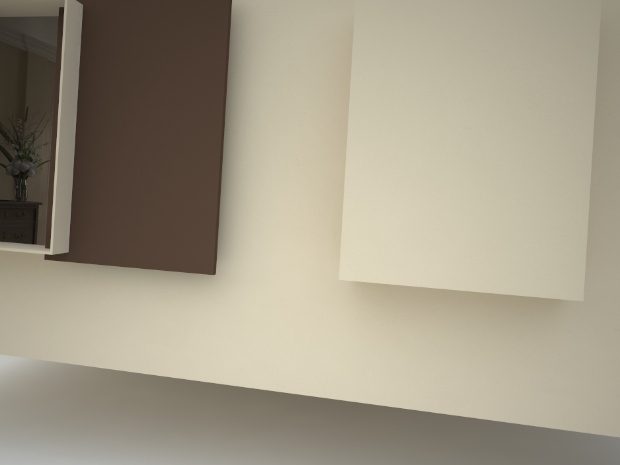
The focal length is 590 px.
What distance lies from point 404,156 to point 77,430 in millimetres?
3146

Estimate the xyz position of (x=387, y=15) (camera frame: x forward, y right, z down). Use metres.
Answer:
(2.63, 0.36, -0.99)

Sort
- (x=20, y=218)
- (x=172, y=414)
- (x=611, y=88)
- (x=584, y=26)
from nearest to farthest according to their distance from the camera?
(x=584, y=26)
(x=611, y=88)
(x=172, y=414)
(x=20, y=218)

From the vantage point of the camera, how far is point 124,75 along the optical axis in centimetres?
310

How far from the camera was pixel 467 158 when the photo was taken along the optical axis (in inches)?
102

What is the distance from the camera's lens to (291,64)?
3.03 meters

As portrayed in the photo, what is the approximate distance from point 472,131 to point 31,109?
4722 mm

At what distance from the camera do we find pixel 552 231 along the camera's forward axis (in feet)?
8.25

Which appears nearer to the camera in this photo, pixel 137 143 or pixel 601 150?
pixel 601 150

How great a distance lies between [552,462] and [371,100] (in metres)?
3.05

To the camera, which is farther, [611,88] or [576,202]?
[611,88]

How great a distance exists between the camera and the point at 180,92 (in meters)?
3.03

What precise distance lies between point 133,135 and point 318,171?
1005 mm

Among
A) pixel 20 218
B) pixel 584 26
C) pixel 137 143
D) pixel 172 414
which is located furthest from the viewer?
pixel 20 218

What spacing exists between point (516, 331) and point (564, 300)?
10.3 inches

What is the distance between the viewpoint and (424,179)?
8.61ft

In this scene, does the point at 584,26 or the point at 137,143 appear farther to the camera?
the point at 137,143

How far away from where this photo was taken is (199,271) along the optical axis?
3039mm

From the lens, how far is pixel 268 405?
4.97 metres

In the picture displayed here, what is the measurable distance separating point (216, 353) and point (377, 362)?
864 mm

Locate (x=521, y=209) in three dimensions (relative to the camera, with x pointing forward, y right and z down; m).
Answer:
(2.54, 0.92, -0.10)

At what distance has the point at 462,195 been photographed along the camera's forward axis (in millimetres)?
2592

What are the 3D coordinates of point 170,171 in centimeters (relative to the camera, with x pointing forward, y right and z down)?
(306, -73, -32)
